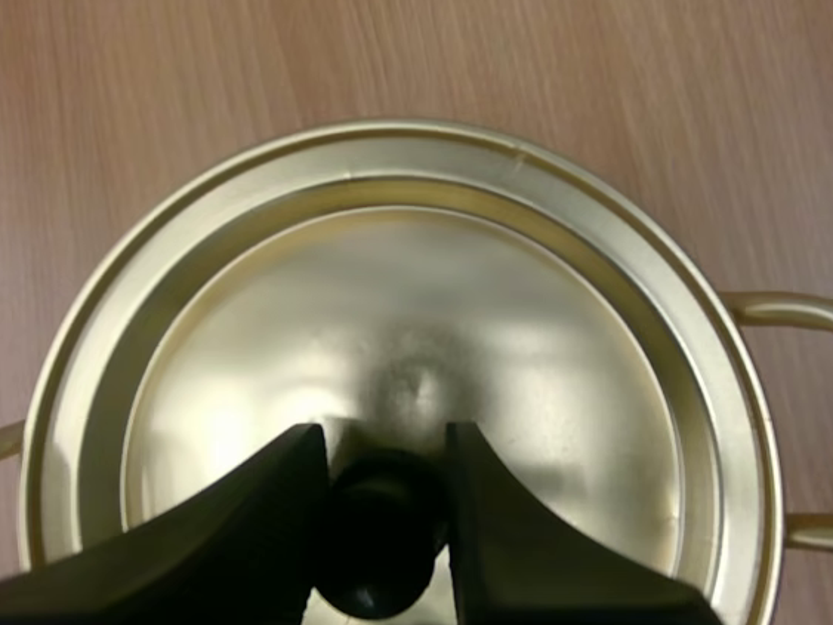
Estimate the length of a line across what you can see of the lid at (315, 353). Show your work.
Real size ≈ 16.5 cm
Opposite edges: (64, 325), (762, 404)
Size in pixels = √((762 − 64)² + (404 − 325)²) = 702 px
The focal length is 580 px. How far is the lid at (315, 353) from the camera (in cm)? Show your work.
Distance from the camera = focal length × real size ÷ size in pixels = 580 × 16.5 ÷ 702 = 13.6 cm
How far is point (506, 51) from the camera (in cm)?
20.5
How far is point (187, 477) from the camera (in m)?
0.150
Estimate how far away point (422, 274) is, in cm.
14.2
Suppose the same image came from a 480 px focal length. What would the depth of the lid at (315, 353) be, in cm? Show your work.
Distance from the camera = focal length × real size ÷ size in pixels = 480 × 16.5 ÷ 702 = 11.3 cm
